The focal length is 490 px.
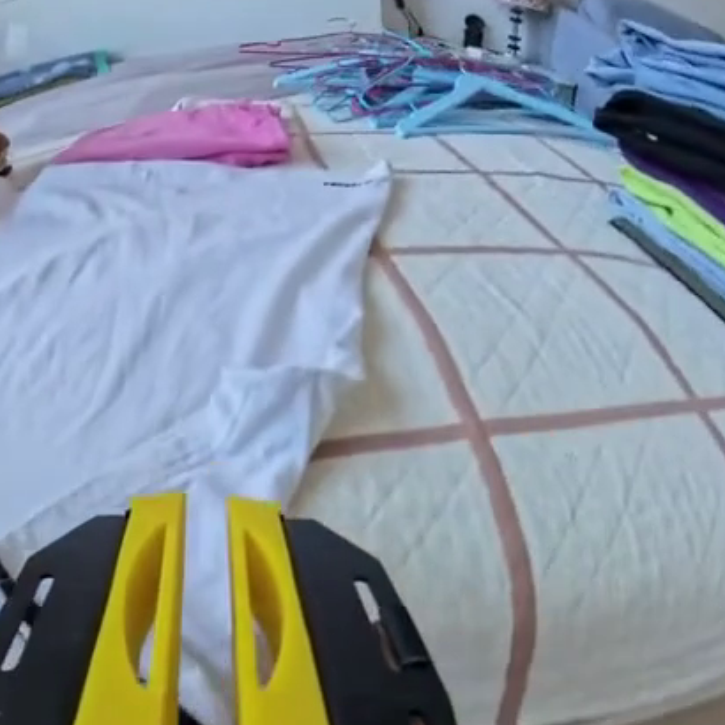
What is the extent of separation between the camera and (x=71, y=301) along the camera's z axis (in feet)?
1.25

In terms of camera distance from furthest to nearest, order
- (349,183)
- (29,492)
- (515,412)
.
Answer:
(349,183)
(515,412)
(29,492)

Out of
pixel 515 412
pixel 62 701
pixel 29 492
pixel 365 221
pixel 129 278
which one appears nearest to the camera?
pixel 62 701

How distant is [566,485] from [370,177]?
439mm

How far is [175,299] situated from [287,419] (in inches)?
6.35

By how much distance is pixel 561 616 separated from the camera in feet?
0.80

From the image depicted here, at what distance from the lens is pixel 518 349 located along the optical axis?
14.64 inches

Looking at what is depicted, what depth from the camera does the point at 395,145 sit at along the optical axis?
745 mm

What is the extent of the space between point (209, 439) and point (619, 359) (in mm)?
312

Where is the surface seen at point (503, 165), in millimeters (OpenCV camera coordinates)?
(205, -285, 714)

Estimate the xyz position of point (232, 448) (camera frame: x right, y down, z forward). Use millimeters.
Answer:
(-72, 46, 271)

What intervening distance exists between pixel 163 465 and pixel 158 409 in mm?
45

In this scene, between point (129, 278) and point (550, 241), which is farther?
point (550, 241)

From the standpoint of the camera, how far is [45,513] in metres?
0.23

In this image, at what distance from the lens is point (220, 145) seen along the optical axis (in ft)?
2.05

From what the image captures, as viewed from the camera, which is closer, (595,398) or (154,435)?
(154,435)

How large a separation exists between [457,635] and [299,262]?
30.8 cm

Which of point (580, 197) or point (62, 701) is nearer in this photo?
point (62, 701)

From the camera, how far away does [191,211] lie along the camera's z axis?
525 millimetres

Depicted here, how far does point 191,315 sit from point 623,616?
0.35 metres

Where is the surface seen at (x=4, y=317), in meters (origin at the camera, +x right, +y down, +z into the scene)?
(-0.296, -0.063, 0.366)

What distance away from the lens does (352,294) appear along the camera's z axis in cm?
38.6

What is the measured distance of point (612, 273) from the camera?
50.1 centimetres
